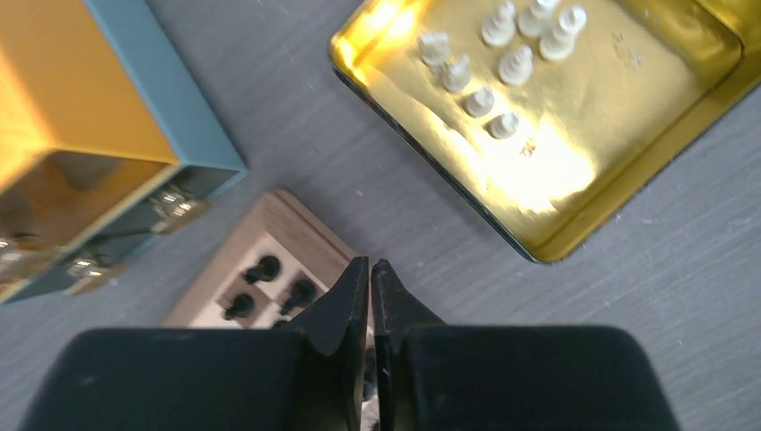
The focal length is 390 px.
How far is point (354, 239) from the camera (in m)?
0.271
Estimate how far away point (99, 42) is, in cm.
19.5
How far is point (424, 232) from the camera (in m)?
0.262
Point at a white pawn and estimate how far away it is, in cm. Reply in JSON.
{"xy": [498, 29], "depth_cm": 23.3}
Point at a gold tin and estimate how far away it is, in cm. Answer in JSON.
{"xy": [616, 105], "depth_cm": 23.3}
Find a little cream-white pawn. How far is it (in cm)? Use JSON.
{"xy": [516, 63], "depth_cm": 23.0}
